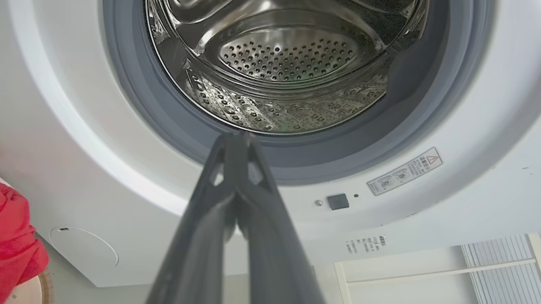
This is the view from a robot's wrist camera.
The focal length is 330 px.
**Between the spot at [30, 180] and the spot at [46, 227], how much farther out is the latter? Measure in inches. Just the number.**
2.6

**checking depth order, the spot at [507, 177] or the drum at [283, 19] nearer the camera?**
spot at [507, 177]

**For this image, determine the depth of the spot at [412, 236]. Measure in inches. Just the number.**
16.6

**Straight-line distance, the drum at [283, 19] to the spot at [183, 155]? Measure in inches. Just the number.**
15.4

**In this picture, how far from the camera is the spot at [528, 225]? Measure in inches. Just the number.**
15.5

